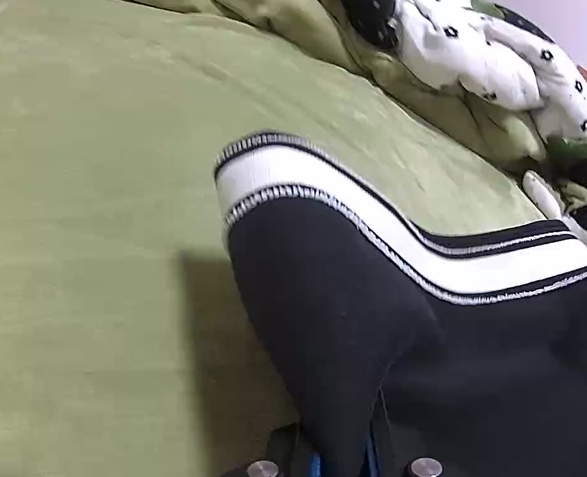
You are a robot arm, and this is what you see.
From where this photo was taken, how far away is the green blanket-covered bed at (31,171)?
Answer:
216 millimetres.
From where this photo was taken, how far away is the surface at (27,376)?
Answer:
137 millimetres.
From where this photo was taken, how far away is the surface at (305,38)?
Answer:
597 millimetres.
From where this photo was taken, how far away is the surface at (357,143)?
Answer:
442 millimetres.
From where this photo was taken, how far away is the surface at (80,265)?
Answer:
189 millimetres.
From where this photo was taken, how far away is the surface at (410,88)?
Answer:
644 millimetres.
